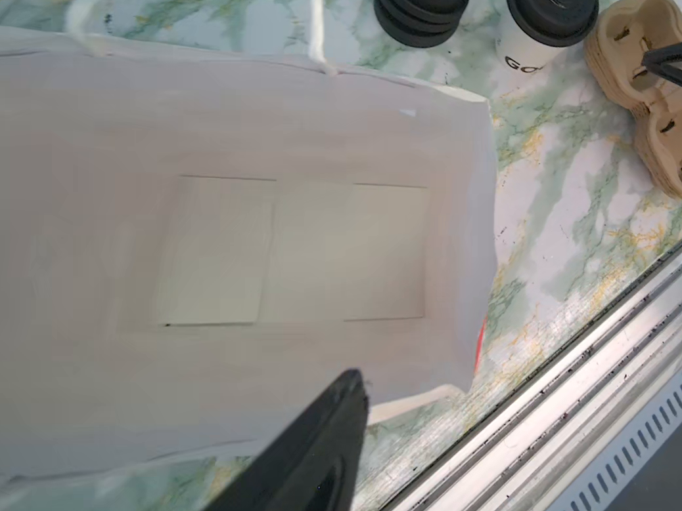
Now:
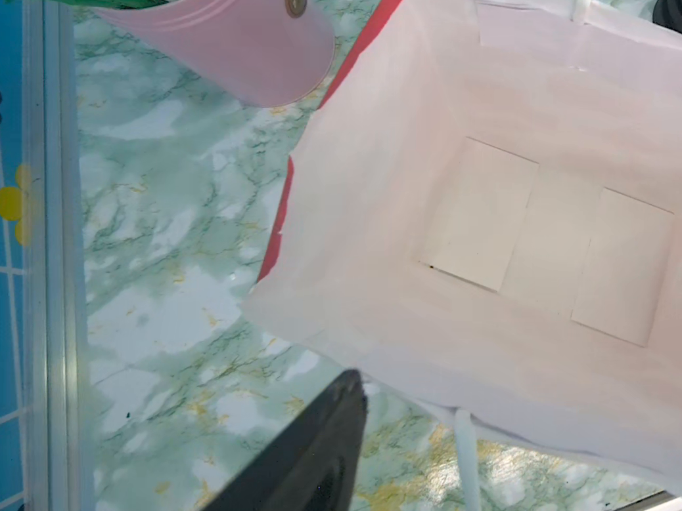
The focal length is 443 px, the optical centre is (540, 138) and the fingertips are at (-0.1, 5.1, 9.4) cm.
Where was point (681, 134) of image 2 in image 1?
[340, 124]
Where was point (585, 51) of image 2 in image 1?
[144, 78]
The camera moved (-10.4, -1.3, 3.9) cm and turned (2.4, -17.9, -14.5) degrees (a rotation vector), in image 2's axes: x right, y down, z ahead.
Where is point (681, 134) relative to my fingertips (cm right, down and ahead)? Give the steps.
Same point in image 1: (340, 124)
Lens distortion: small
Without the rotation = (340, 124) rotated by (-2.4, 17.9, 14.5) degrees = (496, 114)
Shift in x = 496 - 681 = -185 px
Pixels from centre = 496 - 540 = -44 px
Depth = (focal length × move right - pixels from centre × move ahead) / shift = (443 × (-10.4) - (-44) × 3.9) / (-185) = (-4607.2 - (-171.6)) / (-185) = -4435.6 / (-185) = 24.0 cm
Right of the camera = (x - centre x) × depth / focal length = (681 - 540) × 24.0 / 443 = 7.6 cm
Down from the camera = (y - centre y) × depth / focal length = (134 - 138) × 24.0 / 443 = -0.2 cm
From the fingertips = (right, down, depth) - fingertips = (7.6, -0.2, 24.0) - (-0.1, 5.1, 9.4) = (7.7, -5.3, 14.6) cm
Between the fingers? no
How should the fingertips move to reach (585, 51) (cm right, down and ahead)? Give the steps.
Same point in image 1: (144, 78)
Lens distortion: small
Without the rotation = (144, 78) rotated by (-2.4, 17.9, 14.5) degrees = (363, 42)
Shift in x = 363 - 585 = -222 px
Pixels from centre = 363 - 540 = -177 px
Depth = (focal length × move right - pixels from centre × move ahead) / shift = (443 × (-10.4) - (-177) × 3.9) / (-222) = (-4607.2 - (-690.3)) / (-222) = -3916.9 / (-222) = 17.6 cm
Right of the camera ≈ 1.7 cm
Down from the camera ≈ -3.2 cm
From the fingertips = (right, down, depth) - fingertips = (1.7, -3.2, 17.6) - (-0.1, 5.1, 9.4) = (1.8, -8.3, 8.2) cm
Between the fingers? no
